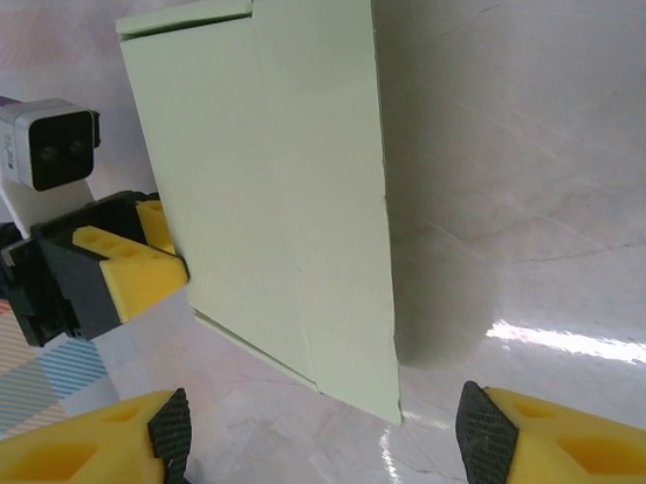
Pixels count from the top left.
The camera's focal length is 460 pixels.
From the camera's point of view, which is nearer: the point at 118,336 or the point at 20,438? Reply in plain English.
Going with the point at 20,438.
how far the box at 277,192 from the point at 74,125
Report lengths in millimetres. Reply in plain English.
Estimated: 160 millimeters.
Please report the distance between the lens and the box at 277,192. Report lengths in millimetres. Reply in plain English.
Roughly 160 millimeters.
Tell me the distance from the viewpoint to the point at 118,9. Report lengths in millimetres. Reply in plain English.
The depth is 271 millimeters.
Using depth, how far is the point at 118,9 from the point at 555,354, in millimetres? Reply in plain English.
I get 291 millimeters.
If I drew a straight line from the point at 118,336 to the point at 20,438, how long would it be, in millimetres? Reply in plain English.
I get 573 millimeters.
